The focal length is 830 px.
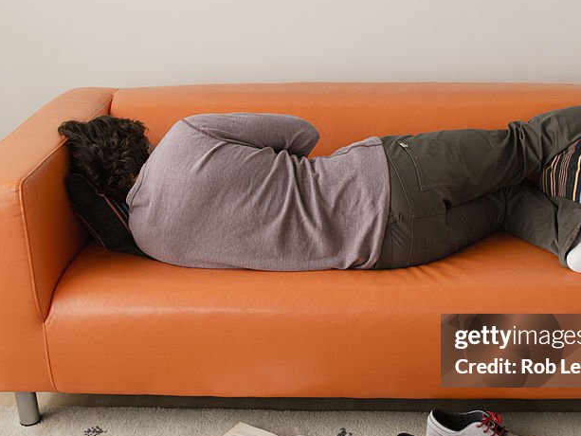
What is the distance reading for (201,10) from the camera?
9.07 ft

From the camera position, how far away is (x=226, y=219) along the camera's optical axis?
6.51ft

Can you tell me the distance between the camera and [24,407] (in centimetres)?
208

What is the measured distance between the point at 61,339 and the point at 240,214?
50cm

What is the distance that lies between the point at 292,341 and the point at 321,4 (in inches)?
50.4

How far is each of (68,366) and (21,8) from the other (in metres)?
1.40

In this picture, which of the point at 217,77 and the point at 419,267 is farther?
the point at 217,77

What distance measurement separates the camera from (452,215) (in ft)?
6.69

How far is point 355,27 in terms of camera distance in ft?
8.95

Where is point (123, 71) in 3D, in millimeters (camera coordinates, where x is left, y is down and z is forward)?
(561, -493, 2871)

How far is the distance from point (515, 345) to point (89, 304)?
97 cm

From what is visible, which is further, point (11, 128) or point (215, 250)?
point (11, 128)

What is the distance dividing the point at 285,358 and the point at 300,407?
26 cm

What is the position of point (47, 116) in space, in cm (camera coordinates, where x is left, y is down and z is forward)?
(65, -27, 228)

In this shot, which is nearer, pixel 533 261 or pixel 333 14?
pixel 533 261

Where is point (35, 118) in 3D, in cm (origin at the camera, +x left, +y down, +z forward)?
(68, -26, 227)

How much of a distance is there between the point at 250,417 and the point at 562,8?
161 cm

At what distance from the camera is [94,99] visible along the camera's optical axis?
2.46m

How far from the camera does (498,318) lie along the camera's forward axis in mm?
1840

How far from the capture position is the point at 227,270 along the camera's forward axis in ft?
6.59

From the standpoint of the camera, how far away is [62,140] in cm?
210
